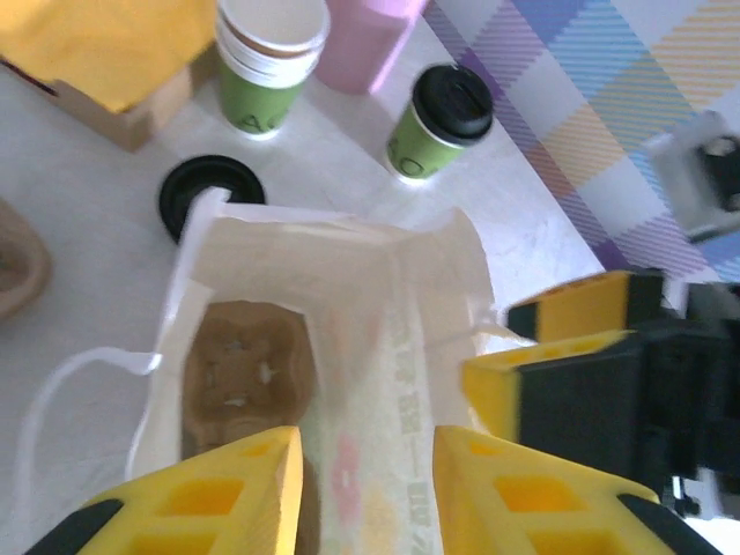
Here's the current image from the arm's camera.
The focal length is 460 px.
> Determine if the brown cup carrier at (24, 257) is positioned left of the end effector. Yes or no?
Yes
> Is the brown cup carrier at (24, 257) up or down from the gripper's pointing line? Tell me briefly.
Go down.
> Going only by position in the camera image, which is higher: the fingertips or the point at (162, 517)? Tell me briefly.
The fingertips are higher in the camera image.
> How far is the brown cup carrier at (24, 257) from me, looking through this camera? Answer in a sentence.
Looking through the camera, the brown cup carrier at (24, 257) is about 32.1 cm away.
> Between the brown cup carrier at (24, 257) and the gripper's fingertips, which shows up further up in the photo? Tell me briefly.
The brown cup carrier at (24, 257) is further up in the photo.
